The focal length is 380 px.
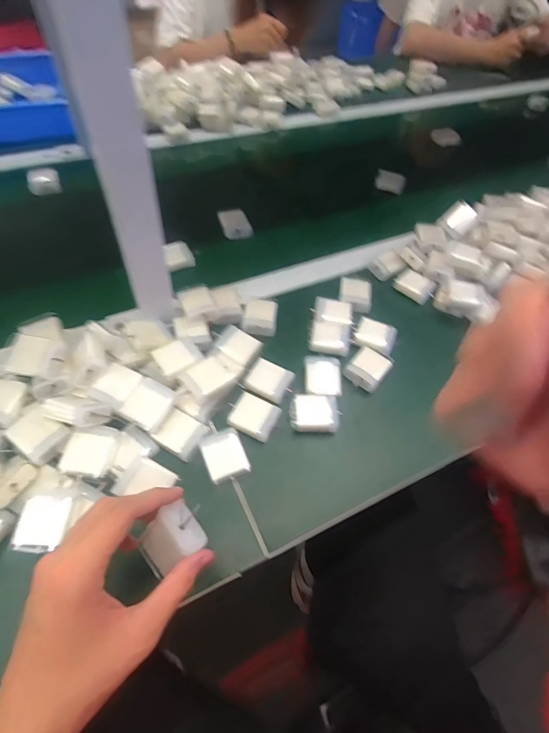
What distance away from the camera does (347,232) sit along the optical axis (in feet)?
5.611

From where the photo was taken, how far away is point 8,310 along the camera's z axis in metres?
0.941

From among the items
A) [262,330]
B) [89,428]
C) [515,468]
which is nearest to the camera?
[515,468]

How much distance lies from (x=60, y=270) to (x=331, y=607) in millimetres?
1006

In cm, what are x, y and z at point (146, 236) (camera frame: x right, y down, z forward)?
(-12.9, -13.2, 38.2)

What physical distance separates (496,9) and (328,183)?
2.647 ft

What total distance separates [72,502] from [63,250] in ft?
2.880

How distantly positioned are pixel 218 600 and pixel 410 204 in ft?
5.006

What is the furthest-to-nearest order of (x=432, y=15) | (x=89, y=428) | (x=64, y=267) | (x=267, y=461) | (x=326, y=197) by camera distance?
(x=326, y=197) > (x=432, y=15) > (x=64, y=267) > (x=267, y=461) > (x=89, y=428)

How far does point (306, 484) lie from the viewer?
0.404m

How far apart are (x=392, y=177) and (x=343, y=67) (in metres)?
0.527

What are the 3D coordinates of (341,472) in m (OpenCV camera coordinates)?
(0.073, 0.116, 0.416)

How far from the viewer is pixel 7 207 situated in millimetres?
890

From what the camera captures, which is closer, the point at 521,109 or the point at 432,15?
the point at 521,109

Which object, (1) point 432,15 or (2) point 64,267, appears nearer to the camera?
(2) point 64,267

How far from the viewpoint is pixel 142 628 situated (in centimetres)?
23.4

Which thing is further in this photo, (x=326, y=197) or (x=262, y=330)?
(x=326, y=197)

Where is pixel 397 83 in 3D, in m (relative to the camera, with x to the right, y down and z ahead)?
(0.335, -0.768, 1.026)

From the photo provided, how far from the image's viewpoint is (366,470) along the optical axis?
420 mm

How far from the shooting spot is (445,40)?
1.177 metres

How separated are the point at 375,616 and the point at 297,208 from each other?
4.961 feet

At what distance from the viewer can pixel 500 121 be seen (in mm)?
1084

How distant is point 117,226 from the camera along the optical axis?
36.5 centimetres
